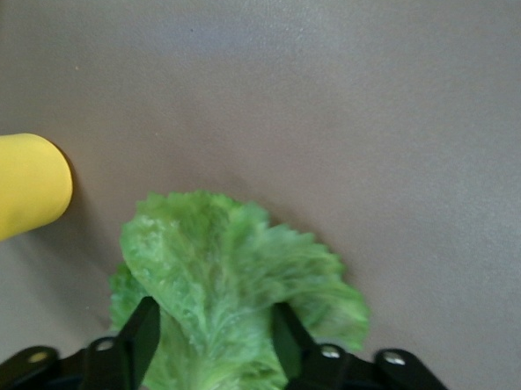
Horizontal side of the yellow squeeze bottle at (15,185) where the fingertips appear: right
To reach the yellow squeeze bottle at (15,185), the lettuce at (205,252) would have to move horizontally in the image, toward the left.
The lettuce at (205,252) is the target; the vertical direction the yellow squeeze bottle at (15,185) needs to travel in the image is down.
